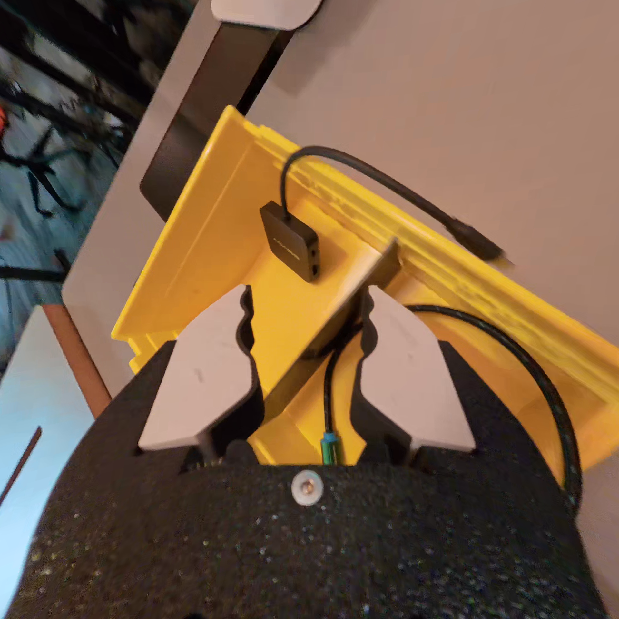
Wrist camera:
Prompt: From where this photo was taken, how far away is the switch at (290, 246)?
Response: 222 millimetres

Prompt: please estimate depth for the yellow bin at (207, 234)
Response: 226 millimetres

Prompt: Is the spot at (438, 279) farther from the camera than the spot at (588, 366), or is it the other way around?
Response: the spot at (438, 279)

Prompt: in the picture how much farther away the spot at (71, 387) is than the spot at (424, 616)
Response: 375 millimetres

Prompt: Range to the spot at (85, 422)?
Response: 392 millimetres

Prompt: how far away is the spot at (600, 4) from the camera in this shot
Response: 172 millimetres

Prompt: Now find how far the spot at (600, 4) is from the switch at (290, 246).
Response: 261 millimetres

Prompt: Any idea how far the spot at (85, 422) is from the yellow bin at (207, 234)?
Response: 381 millimetres

